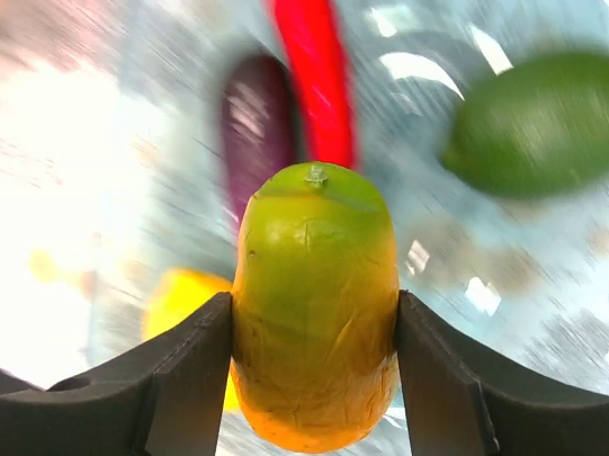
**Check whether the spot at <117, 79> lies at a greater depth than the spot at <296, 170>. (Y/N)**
Y

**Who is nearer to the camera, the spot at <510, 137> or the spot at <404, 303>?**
the spot at <404, 303>

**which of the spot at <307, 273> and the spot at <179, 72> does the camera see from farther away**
the spot at <179, 72>

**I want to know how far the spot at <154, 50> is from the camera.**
27.7 cm

